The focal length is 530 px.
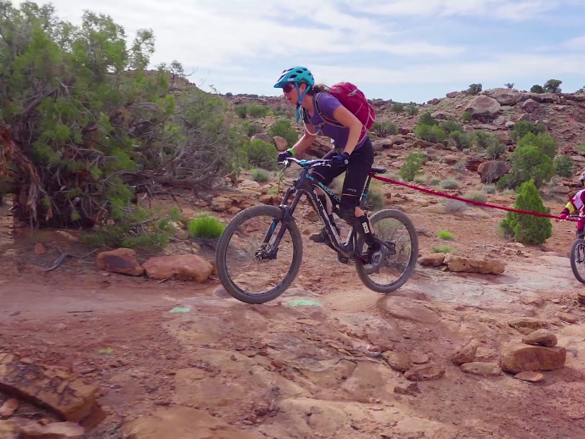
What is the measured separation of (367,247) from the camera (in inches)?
204

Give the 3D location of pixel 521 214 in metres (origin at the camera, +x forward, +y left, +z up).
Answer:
(10.78, -4.70, 0.09)

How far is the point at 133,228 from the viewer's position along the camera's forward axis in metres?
5.95

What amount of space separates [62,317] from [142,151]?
3.13 metres

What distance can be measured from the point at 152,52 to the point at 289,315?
369 cm

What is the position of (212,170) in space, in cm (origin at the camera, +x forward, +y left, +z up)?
(788, 117, 72)

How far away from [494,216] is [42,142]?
38.0 feet

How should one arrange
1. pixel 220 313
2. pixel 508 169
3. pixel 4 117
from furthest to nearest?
pixel 508 169
pixel 4 117
pixel 220 313

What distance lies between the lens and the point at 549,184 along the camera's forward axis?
2014cm

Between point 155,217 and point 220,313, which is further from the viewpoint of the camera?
point 155,217

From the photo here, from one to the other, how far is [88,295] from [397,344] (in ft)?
8.63

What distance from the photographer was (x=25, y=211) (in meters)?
5.81

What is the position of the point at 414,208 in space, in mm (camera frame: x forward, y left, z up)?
(13472, -3119, 287)

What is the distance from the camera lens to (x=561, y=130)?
122 ft

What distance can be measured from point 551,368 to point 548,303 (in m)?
2.01

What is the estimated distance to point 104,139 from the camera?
19.1 feet

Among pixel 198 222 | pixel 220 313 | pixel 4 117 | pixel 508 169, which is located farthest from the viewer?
pixel 508 169

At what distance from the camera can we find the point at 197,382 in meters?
3.13

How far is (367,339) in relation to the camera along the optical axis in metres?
4.30

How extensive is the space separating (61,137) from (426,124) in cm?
3084

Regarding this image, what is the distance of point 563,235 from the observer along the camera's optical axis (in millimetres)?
12322

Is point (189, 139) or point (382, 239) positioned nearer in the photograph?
point (382, 239)

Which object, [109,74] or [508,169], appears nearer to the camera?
[109,74]
